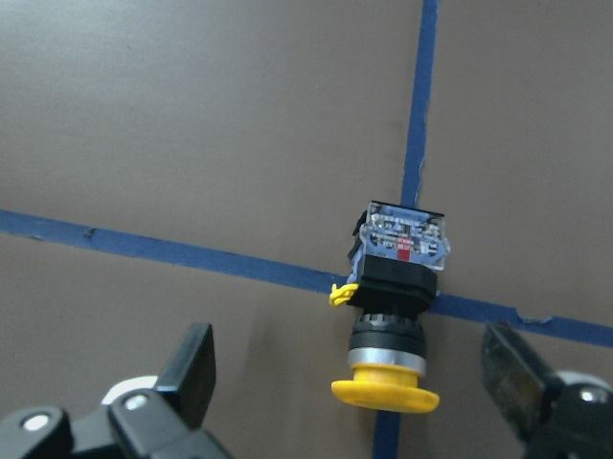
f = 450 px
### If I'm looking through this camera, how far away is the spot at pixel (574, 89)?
25.7cm.

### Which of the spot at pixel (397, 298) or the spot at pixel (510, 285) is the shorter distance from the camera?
The spot at pixel (397, 298).

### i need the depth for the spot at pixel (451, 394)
18.6cm.

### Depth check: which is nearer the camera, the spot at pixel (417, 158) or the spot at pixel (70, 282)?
The spot at pixel (70, 282).

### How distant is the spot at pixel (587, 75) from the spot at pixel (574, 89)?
1.6cm.

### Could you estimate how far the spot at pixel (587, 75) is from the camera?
26.2cm.

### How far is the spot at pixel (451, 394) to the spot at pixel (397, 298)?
5.2cm.

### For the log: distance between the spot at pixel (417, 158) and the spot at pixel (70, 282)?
16.9cm.

